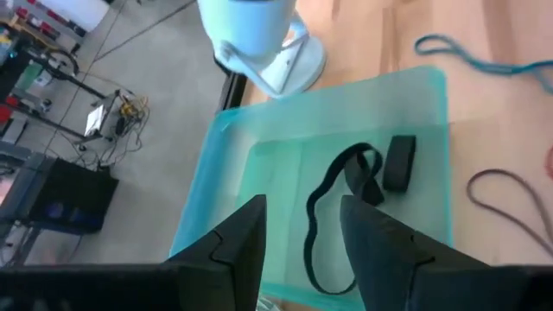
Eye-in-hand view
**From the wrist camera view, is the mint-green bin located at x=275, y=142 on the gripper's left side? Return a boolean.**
True

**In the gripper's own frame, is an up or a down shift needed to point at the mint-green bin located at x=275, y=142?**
Down

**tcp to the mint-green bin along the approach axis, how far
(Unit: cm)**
Roughly 25.3 cm

